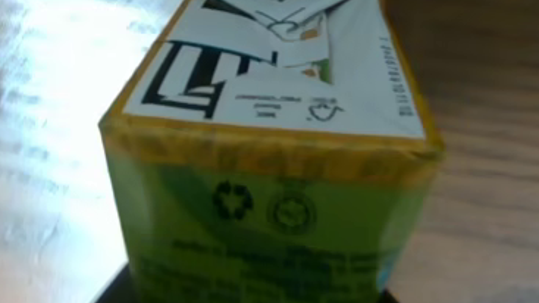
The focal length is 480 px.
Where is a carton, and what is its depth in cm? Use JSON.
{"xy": [275, 147], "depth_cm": 5.1}
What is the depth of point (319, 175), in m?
0.051
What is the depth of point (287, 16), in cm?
8.2
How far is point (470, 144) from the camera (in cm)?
12.0
